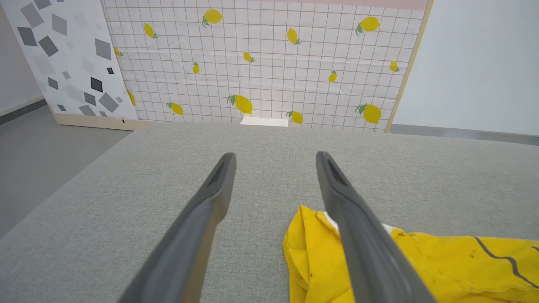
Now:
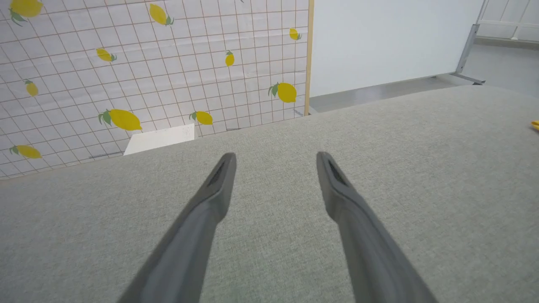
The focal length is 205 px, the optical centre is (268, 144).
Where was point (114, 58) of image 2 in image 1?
[253, 60]
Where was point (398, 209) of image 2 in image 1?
[436, 191]
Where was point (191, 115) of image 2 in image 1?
[288, 113]
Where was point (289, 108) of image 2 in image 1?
[370, 128]
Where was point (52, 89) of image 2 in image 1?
[207, 72]
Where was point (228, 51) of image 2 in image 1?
[333, 70]
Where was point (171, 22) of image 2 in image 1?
[299, 42]
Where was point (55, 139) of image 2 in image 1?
[195, 105]
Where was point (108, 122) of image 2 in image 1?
[232, 103]
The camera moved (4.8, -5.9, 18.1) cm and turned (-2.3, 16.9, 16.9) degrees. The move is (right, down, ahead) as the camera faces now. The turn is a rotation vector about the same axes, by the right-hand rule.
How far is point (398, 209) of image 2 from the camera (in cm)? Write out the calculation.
In image 1: (436, 191)
Lens distortion: small
With the camera's turn undone = (436, 191) rotated by (2.3, -16.9, -16.9) degrees = (357, 141)
Disparity in y = 141 - 209 = -68 px
Pixels from centre = 141 - 144 = -3 px
Depth = (focal length · move down - pixels from centre · move ahead) / disparity = (205 · (-5.9) - (-3) · 18.1) / (-68) = (-1209.5 - (-54.3)) / (-68) = -1155.2 / (-68) = 17.0 cm
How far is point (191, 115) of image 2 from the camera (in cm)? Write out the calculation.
In image 1: (288, 113)
Lens distortion: small
With the camera's turn undone = (288, 113) rotated by (2.3, -16.9, -16.9) degrees = (216, 108)
Disparity in x = 216 - 191 = 25 px
Pixels from centre = 216 - 268 = -52 px
Depth = (focal length · move right - pixels from centre · move ahead) / disparity = (205 · 4.8 - (-52) · 18.1) / 25 = (984 - (-941.2)) / 25 = 1925.2 / 25 = 77.0 cm
